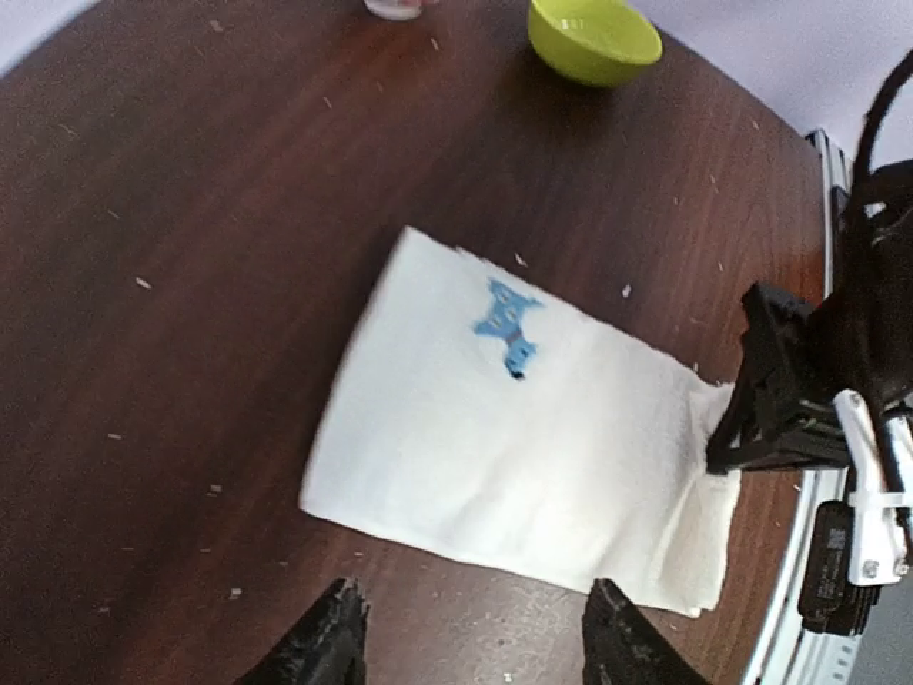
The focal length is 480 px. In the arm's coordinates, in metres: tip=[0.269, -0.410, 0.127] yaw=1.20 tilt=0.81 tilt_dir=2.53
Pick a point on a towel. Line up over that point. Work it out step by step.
Towel: pixel (502, 431)
Spot straight below the gripper: (409, 563)
Error right in the picture: about 0.043 m
Error up in the picture: about 0.064 m
Picture right, in the arm's axes = (cos(yaw), sin(yaw)) = (cos(1.20), sin(1.20)) = (0.362, 0.932)
Picture up, in the arm's axes = (-sin(yaw), cos(yaw)) = (-0.932, 0.362)
Move = error right * picture right + error up * picture up = 0.043 * (0.362, 0.932) + 0.064 * (-0.932, 0.362) = (-0.044, 0.063) m
Target = tip + move = (0.269, -0.410) + (-0.044, 0.063) = (0.225, -0.347) m
Length of the move = sqrt((-0.044)^2 + 0.063^2) = 0.077 m
Lined up to begin with (within 0.02 m)? 0.077 >= 0.02, so no
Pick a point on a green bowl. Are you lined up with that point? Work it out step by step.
Green bowl: pixel (609, 53)
Spot straight below the gripper: (409, 563)
Error right in the picture: about 0.113 m
Error up in the picture: about 0.317 m
Picture right, in the arm's axes = (cos(yaw), sin(yaw)) = (cos(1.20), sin(1.20)) = (0.362, 0.932)
Picture up, in the arm's axes = (-sin(yaw), cos(yaw)) = (-0.932, 0.362)
Move = error right * picture right + error up * picture up = 0.113 * (0.362, 0.932) + 0.317 * (-0.932, 0.362) = (-0.255, 0.220) m
Target = tip + move = (0.269, -0.410) + (-0.255, 0.220) = (0.014, -0.190) m
Length of the move = sqrt((-0.255)^2 + 0.220^2) = 0.337 m
Lined up (within 0.02 m)? 0.337 >= 0.02, so no
